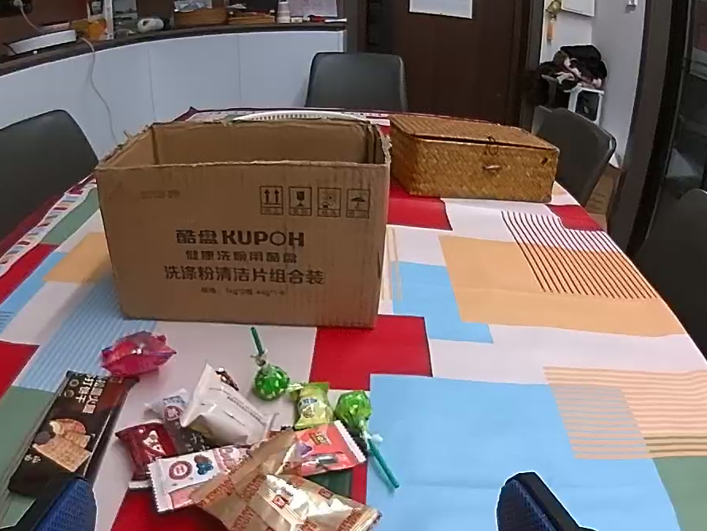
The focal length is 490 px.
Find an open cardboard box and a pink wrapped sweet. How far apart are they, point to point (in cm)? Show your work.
Open cardboard box: at (247, 244), depth ≈ 38.1 cm
Pink wrapped sweet: at (136, 357), depth ≈ 34.8 cm
Gap in the image plane ≈ 11.8 cm
Depth gap = 38.1 - 34.8 = 3.3 cm
Distance = sqrt(gap in the image plane^2 + depth gap^2) = sqrt(11.8^2 + 3.3^2) = 12.3 cm
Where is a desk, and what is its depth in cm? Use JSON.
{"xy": [489, 419], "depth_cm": 33.5}
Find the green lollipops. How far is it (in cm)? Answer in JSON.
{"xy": [354, 411], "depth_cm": 32.0}
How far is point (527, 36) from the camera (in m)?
1.94
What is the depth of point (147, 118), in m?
2.02
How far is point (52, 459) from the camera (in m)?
0.29
